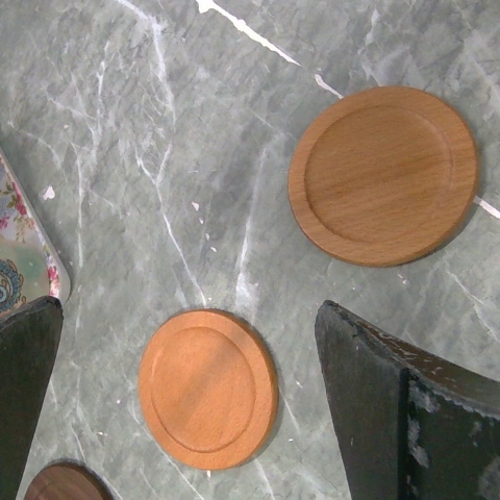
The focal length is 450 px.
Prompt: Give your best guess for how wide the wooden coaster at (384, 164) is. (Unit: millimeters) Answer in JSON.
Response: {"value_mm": 88}

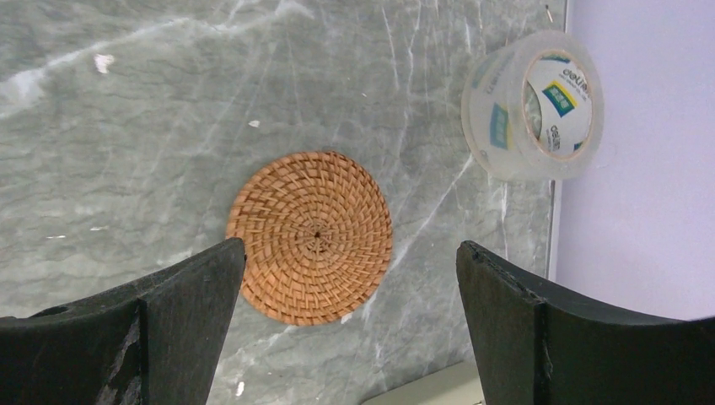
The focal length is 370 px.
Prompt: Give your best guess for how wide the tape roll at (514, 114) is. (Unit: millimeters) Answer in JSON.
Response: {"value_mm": 115}

